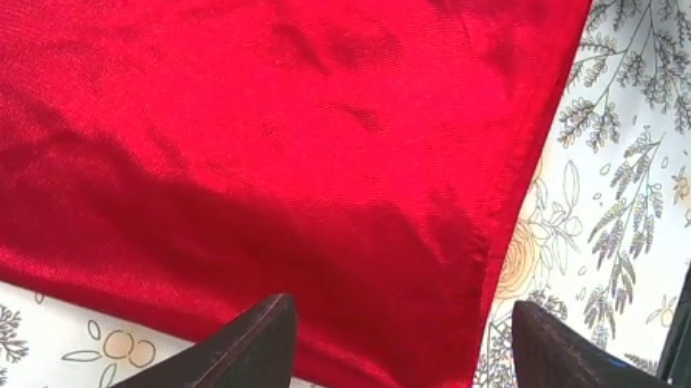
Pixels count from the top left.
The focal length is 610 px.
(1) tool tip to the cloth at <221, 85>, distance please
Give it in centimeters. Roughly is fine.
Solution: 11
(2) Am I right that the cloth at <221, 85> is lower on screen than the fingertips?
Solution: no
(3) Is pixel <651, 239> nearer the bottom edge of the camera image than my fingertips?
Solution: no
